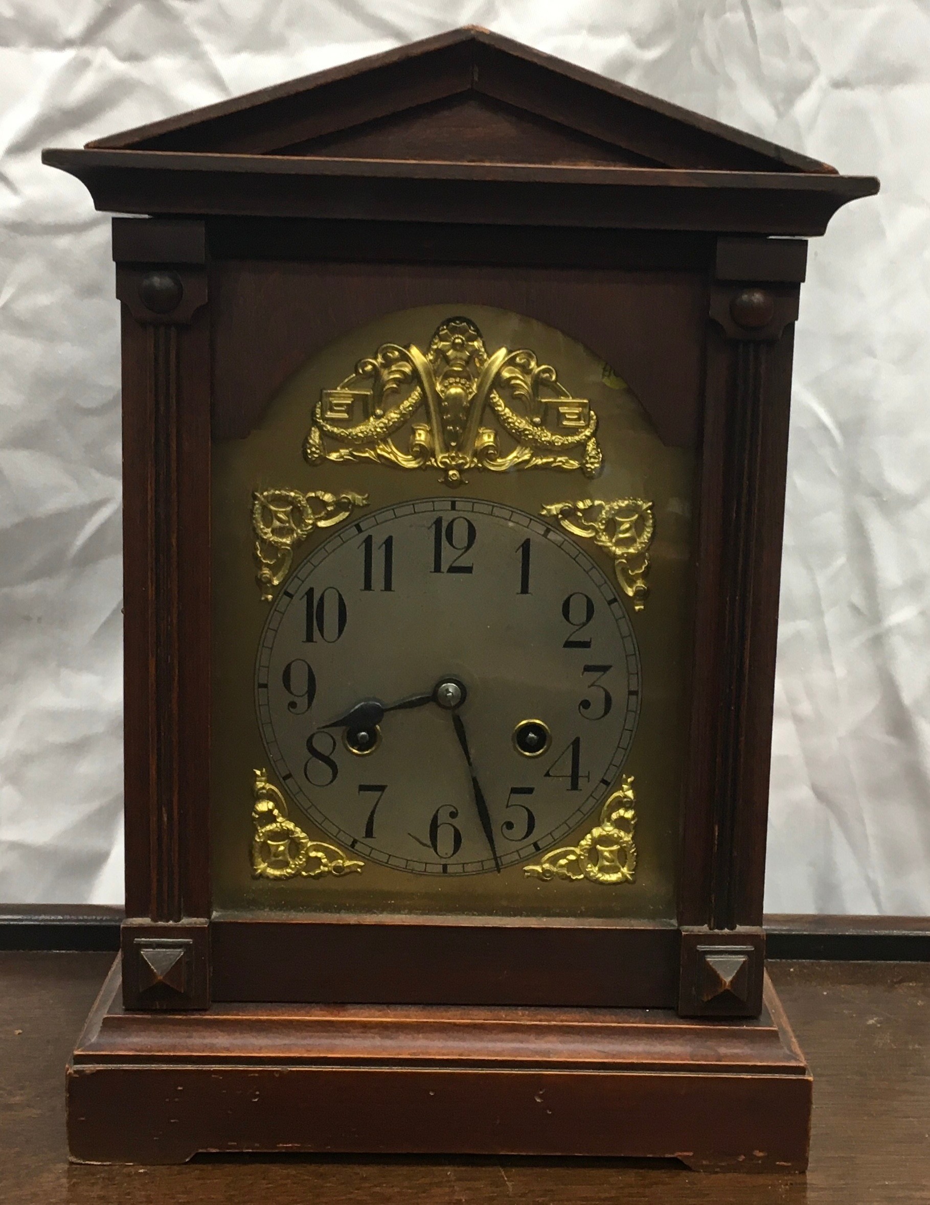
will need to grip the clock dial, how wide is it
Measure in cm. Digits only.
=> 13.2
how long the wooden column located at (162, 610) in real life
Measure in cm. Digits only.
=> 27.3
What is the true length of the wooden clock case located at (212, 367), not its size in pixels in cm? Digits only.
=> 39.0
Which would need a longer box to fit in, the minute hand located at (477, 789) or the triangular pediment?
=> triangular pediment
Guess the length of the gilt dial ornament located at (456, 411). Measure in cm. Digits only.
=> 9.8
